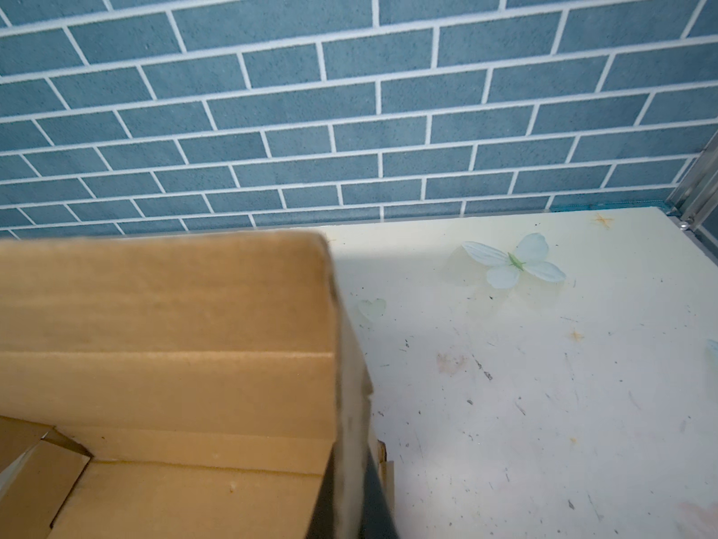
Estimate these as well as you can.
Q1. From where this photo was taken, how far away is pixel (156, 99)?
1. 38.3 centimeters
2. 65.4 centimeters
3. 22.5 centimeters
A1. 1.

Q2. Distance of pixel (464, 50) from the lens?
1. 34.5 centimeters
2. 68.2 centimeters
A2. 1.

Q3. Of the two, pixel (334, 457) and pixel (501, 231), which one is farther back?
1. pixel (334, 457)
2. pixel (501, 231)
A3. 2.

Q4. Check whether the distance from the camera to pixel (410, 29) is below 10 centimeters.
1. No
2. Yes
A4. 1.

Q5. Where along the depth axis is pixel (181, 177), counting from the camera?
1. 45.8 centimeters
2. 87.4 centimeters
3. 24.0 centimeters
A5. 1.

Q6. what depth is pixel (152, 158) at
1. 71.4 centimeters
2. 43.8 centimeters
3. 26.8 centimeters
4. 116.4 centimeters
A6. 2.

